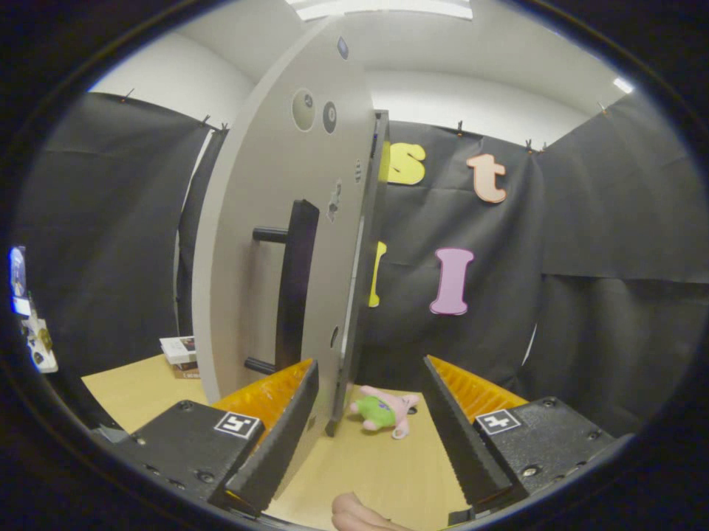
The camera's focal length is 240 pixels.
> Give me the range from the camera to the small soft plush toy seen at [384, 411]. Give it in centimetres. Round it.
Close to 54 cm.
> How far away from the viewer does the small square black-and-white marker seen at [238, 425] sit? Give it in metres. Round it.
The camera is 0.06 m from the small square black-and-white marker seen at [238, 425].
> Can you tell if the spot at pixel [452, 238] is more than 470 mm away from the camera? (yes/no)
yes
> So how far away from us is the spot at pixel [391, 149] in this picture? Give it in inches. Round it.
Its depth is about 36 in.
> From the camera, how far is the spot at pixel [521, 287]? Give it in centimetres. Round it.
About 81 cm.
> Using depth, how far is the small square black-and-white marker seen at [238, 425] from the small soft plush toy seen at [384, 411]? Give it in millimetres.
I'd say 633 mm.
